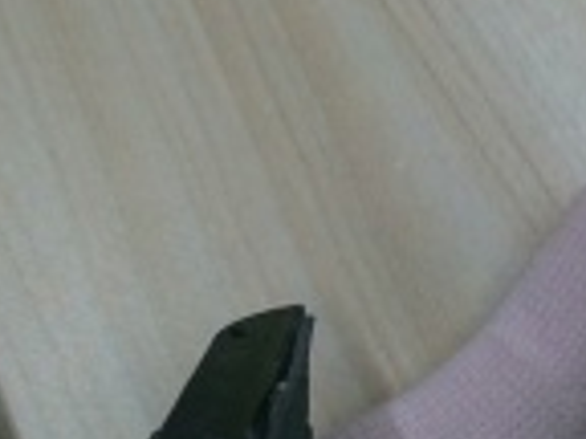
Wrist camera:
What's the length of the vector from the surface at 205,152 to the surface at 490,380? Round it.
~5 cm.
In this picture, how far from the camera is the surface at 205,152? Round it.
~13 cm.
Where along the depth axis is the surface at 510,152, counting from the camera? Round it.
~13 cm.
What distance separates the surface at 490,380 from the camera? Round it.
~11 cm.
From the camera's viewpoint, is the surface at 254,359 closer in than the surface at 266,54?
Yes.
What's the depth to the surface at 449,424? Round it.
~11 cm.
